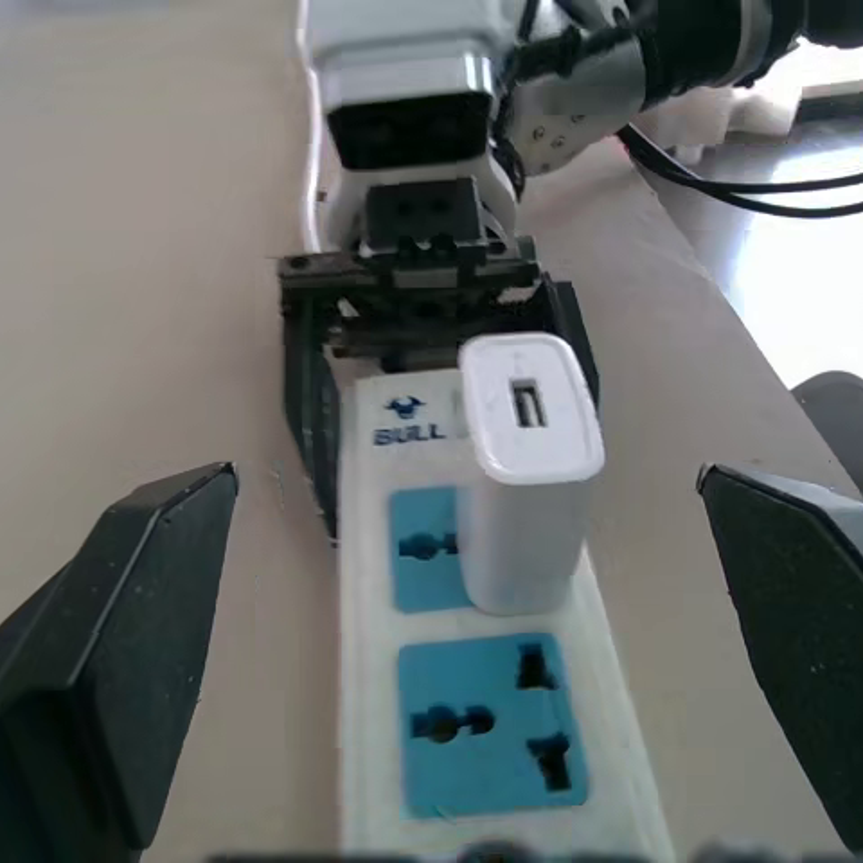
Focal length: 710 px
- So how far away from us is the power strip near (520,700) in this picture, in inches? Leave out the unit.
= 5.8
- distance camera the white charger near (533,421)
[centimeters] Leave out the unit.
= 13.8
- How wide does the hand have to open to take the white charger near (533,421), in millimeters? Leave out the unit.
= 21
